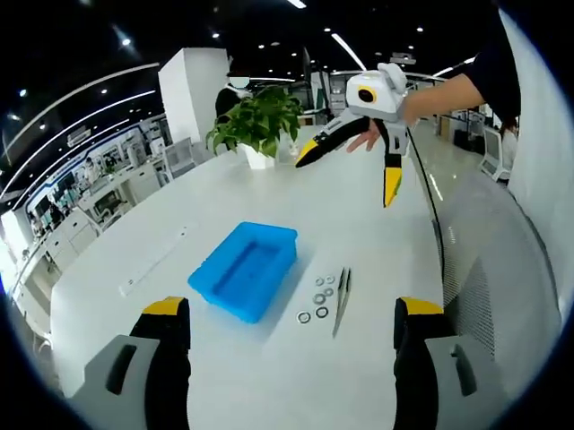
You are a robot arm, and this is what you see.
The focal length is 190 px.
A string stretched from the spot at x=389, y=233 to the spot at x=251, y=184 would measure four hundred eighty-four millimetres.
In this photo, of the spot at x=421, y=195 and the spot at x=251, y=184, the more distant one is the spot at x=251, y=184.
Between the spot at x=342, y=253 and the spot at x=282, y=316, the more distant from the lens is the spot at x=342, y=253.
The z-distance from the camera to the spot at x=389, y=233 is three hundred forty-six millimetres.
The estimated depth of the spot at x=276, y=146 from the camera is six hundred sixty-one millimetres.
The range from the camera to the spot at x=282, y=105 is six hundred twenty-seven millimetres.
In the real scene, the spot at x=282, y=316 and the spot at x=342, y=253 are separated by one hundred fifty-four millimetres, point to point.
